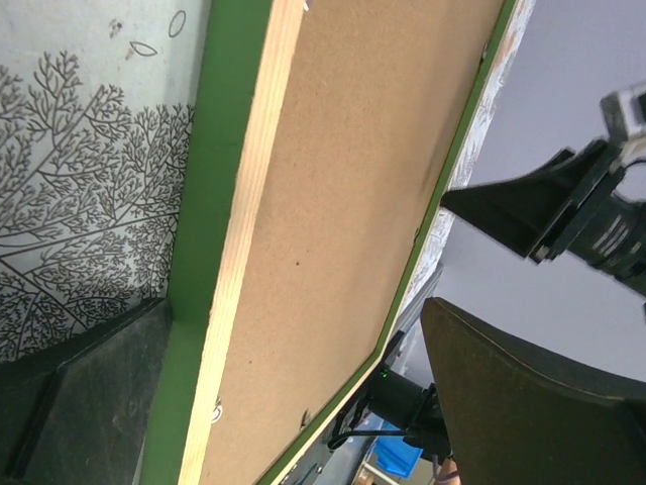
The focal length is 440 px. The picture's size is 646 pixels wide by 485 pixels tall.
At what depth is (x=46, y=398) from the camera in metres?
0.07

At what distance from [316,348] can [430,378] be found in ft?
2.26

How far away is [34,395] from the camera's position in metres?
0.07

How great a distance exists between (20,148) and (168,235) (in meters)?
0.06

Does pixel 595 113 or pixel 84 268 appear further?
pixel 595 113

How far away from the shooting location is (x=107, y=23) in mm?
94

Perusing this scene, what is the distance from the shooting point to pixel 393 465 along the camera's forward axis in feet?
3.64

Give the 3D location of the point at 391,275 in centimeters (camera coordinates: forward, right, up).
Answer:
(41.6, 6.4, -3.1)

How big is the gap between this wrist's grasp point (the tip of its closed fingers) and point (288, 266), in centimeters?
6.3

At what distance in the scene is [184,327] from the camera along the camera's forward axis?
147 millimetres

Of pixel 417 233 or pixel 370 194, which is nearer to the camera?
pixel 370 194

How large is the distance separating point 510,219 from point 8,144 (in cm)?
33.9

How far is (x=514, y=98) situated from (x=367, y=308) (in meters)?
0.46

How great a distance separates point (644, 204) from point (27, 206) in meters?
0.41

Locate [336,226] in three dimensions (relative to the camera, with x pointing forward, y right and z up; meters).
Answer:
(0.245, 0.007, 0.009)

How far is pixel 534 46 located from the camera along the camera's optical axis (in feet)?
2.06

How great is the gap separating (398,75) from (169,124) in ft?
0.52

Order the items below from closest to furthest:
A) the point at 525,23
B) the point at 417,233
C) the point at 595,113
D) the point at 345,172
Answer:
the point at 345,172, the point at 417,233, the point at 525,23, the point at 595,113

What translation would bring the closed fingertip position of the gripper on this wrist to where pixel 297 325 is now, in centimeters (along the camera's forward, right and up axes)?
(10.5, -0.7, -2.8)

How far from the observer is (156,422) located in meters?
0.16

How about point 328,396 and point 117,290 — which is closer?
point 117,290

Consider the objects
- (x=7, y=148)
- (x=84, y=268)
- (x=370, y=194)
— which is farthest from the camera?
(x=370, y=194)

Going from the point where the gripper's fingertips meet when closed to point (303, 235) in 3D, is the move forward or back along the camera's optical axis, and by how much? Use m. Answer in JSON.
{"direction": "forward", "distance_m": 0.063}

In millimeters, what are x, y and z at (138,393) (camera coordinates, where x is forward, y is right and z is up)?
(114, -50, -41)

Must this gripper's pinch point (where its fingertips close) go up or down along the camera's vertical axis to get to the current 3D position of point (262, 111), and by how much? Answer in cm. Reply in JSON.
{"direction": "up", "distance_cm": 5.8}

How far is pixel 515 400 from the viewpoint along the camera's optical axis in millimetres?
86

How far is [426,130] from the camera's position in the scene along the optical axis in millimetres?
330
